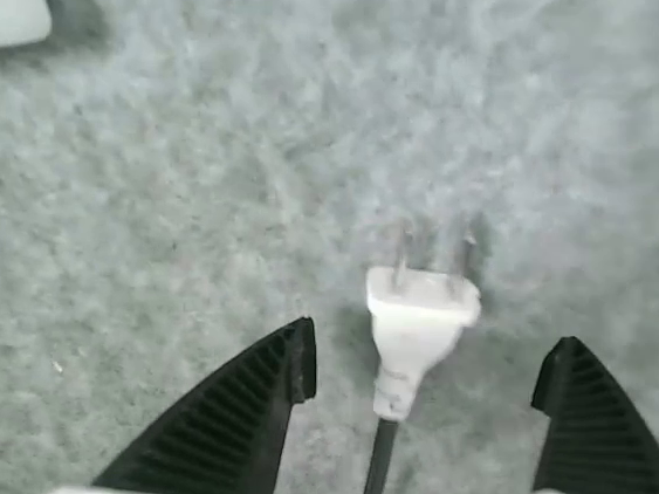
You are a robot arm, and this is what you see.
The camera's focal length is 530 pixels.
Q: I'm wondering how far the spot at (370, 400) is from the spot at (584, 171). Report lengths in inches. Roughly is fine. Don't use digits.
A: three inches
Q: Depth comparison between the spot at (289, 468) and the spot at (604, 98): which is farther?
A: the spot at (289, 468)
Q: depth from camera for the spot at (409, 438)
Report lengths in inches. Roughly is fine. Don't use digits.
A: six inches
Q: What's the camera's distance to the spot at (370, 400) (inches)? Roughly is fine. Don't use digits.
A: six inches
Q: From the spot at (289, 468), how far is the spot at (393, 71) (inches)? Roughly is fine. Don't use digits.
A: five inches
